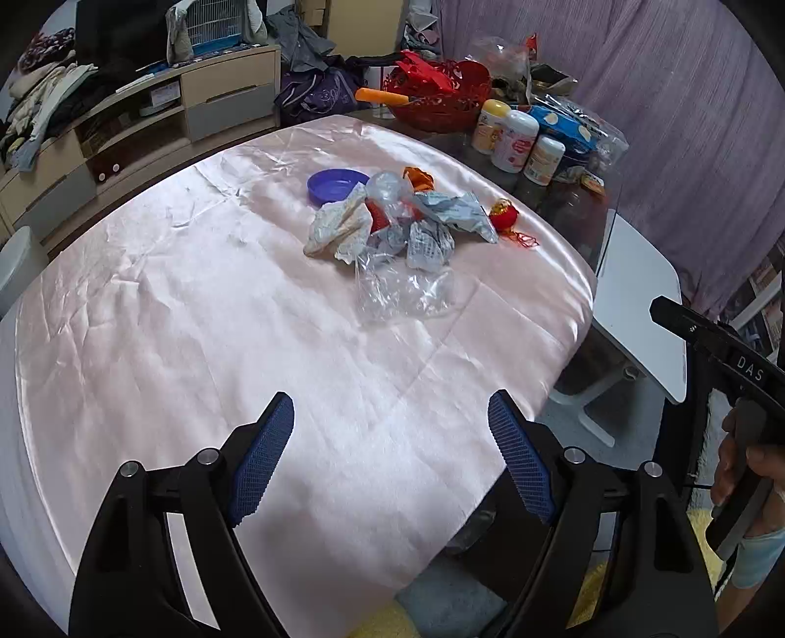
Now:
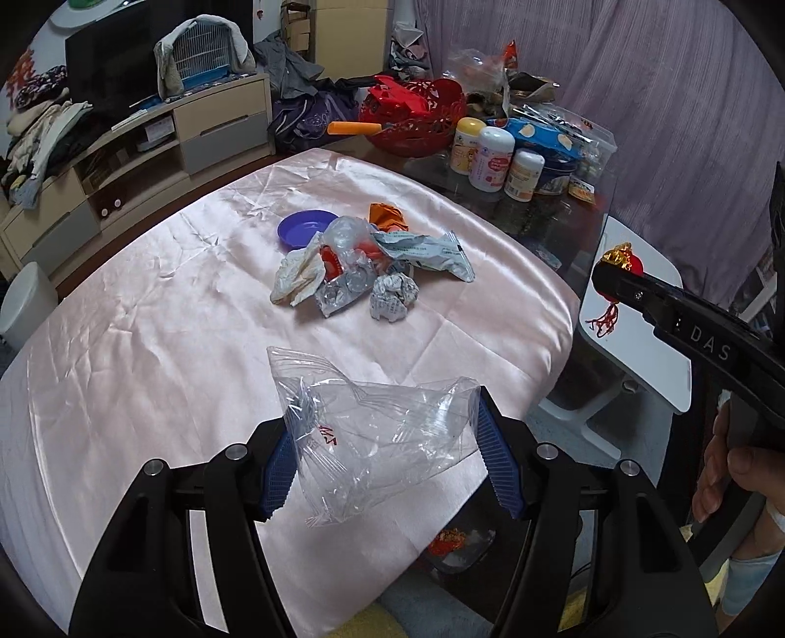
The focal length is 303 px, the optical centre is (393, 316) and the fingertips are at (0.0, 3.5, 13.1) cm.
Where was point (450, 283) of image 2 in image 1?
[479, 246]
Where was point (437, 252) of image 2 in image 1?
[468, 214]
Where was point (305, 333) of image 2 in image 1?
[341, 286]
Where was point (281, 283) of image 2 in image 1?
[320, 233]
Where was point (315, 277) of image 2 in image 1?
[361, 226]
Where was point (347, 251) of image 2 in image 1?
[393, 204]
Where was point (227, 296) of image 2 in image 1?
[252, 246]
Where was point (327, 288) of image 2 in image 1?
[369, 241]
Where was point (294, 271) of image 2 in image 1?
[337, 220]
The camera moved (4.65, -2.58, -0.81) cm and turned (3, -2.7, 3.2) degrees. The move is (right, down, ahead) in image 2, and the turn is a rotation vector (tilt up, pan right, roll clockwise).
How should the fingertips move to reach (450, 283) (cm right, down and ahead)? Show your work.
Same point in image 1: (479, 246)
Lens distortion: too large to triangulate
Estimated depth: about 31.9 cm
Right of the camera = (x - centre x) * depth / focal length = (450 - 393) * 31.9 / 303 = 6.0 cm
Down from the camera = (y - centre y) * depth / focal length = (283 - 316) * 31.9 / 303 = -3.5 cm
Offset = (right, down, depth) - fingertips = (6.0, -3.5, 31.9) - (0.0, 3.5, 13.1) = (6.0, -7.0, 18.8) cm
Between the fingers? no
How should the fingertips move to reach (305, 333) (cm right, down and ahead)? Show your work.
Same point in image 1: (341, 286)
Lens distortion: small
With the camera's turn undone = (341, 286) rotated by (-3, 2.7, -3.2) degrees = (355, 305)
Disparity in x = 355 - 305 = 50 px
Pixels from centre = 355 - 393 = -38 px
Depth = (focal length * move right - pixels from centre * move ahead) / disparity = (303 * 4.65 - (-38) * (-0.81)) / 50 = (1408.95 - 30.78) / 50 = 1378.17 / 50 = 27.6 cm
Right of the camera: about -8.3 cm
Down from the camera: about 1.7 cm
Offset = (right, down, depth) - fingertips = (-8.3, 1.7, 27.6) - (0.0, 3.5, 13.1) = (-8.3, -1.8, 14.5) cm
Between the fingers? no
